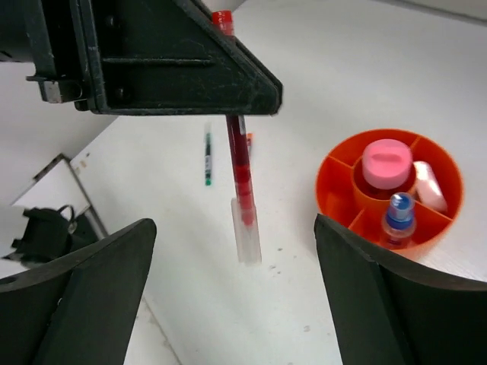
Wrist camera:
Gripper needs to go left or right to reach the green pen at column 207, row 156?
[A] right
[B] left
B
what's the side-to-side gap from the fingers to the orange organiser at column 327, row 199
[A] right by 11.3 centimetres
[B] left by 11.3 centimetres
A
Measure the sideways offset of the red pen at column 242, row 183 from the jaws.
Right by 0.4 centimetres
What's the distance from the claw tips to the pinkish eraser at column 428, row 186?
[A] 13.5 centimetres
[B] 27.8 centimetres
B
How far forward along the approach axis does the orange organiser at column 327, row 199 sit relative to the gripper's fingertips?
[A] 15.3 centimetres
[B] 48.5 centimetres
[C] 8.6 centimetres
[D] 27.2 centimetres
A
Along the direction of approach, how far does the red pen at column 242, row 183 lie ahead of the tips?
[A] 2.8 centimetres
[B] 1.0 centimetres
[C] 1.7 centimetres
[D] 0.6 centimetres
A
